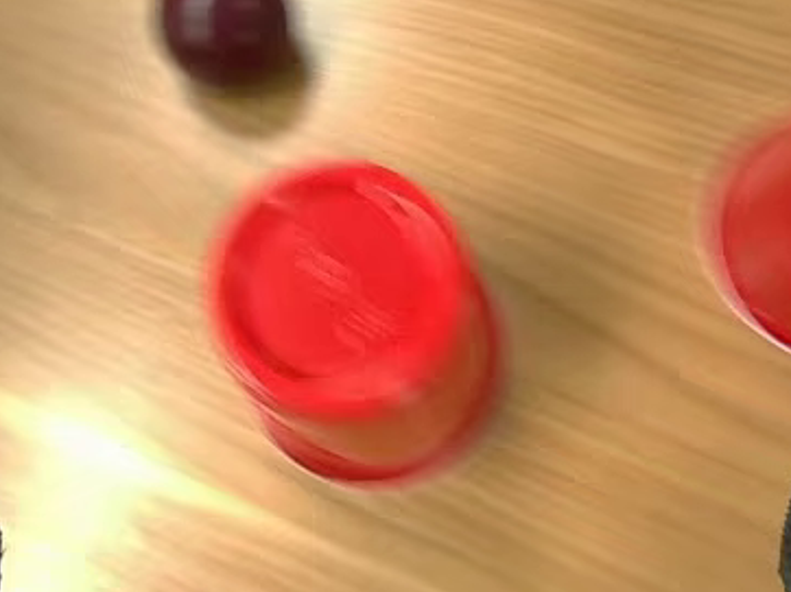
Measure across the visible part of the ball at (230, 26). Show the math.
Actual size ≈ 4.9 cm
Edges: (163, 45), (289, 11)
Apparent size = sqrt((289 - 163)^2 + (45 - 11)^2) = 131 px
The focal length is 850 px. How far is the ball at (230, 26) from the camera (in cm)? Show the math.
Depth = focal length * actual size / apparent size = 850 * 4.9 / 131 = 31.8 cm
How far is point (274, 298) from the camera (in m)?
0.20
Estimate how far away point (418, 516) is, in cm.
29.1
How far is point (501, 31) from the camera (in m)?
0.34
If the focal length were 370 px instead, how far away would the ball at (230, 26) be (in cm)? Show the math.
Depth = focal length * actual size / apparent size = 370 * 4.9 / 131 = 13.8 cm
